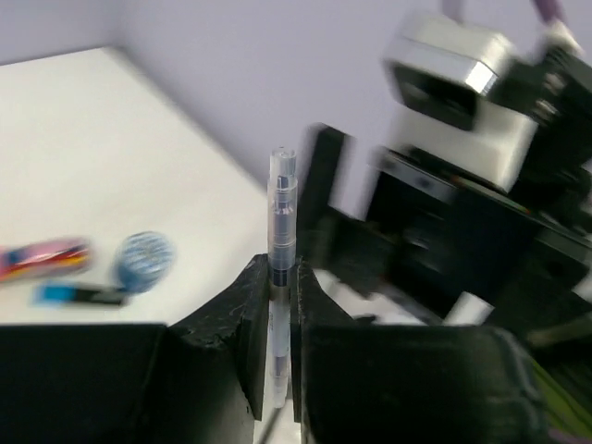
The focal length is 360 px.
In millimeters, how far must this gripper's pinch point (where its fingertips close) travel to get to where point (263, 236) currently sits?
591

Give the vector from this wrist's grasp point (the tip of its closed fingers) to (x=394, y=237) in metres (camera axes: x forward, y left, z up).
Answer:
(0.053, -0.061, 0.010)

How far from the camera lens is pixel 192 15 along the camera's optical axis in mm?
706

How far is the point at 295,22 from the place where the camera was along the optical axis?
2.116 feet

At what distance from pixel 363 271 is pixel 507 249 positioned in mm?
81

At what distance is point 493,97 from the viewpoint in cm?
14.3

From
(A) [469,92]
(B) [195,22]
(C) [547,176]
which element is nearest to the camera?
(A) [469,92]

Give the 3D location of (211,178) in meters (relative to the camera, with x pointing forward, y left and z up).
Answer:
(0.739, 0.172, 0.096)

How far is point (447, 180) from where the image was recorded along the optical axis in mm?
171

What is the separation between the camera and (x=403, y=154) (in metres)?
0.188

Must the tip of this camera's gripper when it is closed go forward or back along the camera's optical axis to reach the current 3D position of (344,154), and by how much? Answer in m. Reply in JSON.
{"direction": "forward", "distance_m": 0.035}

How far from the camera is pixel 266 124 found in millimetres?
770

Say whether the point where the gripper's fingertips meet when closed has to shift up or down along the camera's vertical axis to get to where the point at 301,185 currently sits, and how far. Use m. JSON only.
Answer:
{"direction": "up", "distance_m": 0.038}

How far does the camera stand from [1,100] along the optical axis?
56.2cm

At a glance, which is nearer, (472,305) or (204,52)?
(472,305)

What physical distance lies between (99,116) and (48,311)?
0.374 meters

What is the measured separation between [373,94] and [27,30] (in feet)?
1.964

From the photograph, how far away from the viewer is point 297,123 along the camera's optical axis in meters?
0.744

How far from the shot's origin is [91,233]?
532 mm

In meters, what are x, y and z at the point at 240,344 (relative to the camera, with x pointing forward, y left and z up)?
(0.065, 0.010, -0.021)

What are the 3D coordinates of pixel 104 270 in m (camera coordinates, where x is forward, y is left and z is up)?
(0.515, 0.273, -0.064)

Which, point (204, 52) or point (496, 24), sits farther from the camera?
point (204, 52)

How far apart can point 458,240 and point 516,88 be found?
0.071 meters

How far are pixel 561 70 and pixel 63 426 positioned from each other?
211mm

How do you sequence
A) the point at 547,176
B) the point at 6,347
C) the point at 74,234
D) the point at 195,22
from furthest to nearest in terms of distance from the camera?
the point at 195,22 > the point at 74,234 > the point at 547,176 > the point at 6,347

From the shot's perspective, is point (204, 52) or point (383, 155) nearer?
point (383, 155)

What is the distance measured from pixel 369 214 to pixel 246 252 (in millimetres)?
502
